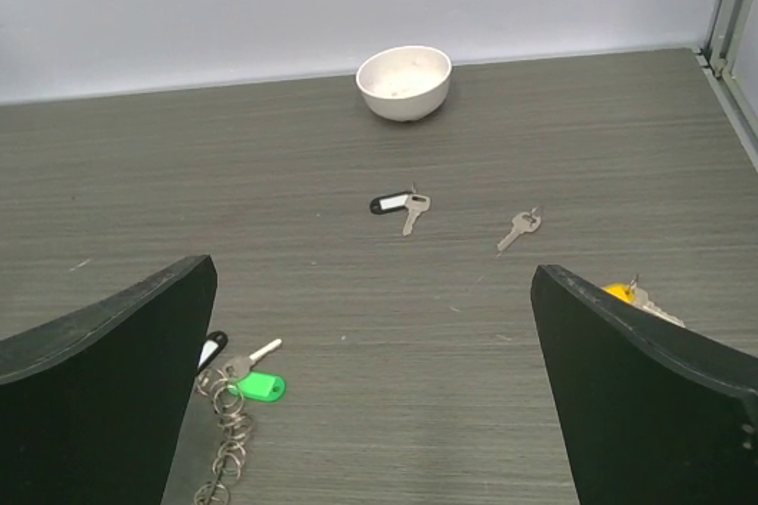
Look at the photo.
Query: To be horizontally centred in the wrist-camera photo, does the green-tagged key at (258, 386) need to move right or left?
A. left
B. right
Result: B. right
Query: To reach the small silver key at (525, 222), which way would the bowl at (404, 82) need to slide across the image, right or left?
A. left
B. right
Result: B. right
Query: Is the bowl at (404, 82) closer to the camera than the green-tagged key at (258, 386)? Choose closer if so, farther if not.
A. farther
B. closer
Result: A. farther
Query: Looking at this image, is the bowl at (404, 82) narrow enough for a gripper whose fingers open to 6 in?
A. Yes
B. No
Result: A. Yes
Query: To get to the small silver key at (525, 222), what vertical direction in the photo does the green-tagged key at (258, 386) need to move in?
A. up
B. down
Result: A. up
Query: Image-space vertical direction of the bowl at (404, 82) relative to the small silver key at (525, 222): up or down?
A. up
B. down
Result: A. up
